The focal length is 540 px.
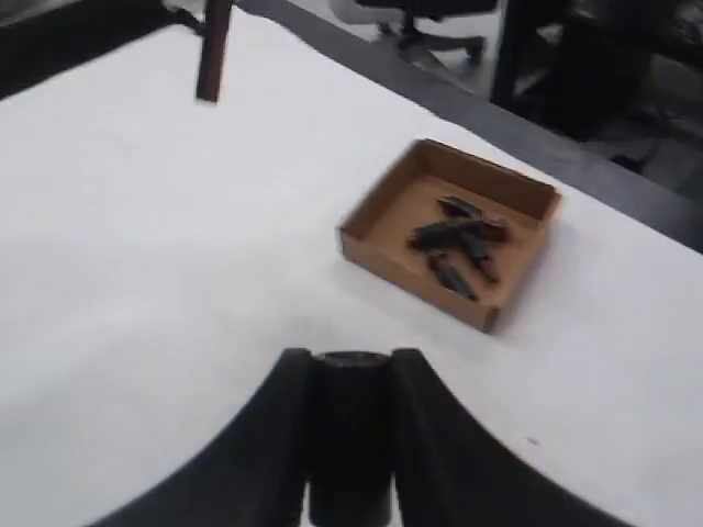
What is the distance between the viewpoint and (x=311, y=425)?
0.357ft

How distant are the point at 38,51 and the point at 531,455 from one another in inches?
46.09

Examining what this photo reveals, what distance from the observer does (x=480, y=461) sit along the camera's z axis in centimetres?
7.5

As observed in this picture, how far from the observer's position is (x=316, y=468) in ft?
0.34

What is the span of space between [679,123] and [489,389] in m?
1.72

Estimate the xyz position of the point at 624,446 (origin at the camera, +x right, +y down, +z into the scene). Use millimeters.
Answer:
(198, 149, 392)

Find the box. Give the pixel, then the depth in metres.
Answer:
[385,225], 0.534 metres

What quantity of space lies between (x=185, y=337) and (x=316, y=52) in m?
0.46

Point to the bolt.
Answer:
[211,49]

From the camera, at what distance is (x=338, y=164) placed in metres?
0.60

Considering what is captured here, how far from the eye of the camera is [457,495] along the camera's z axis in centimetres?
6.6

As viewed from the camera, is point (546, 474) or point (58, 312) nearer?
point (546, 474)

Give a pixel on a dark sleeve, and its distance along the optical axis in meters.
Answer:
[349,434], 0.103 meters

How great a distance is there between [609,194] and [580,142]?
4.174 ft

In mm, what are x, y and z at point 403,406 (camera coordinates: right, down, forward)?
(10, 31, 99)

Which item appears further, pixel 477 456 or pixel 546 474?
pixel 546 474

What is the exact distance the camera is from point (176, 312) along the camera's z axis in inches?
18.61

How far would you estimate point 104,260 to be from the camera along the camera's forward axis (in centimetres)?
51.2

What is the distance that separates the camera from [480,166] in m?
0.54

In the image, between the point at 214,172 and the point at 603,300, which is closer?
the point at 603,300
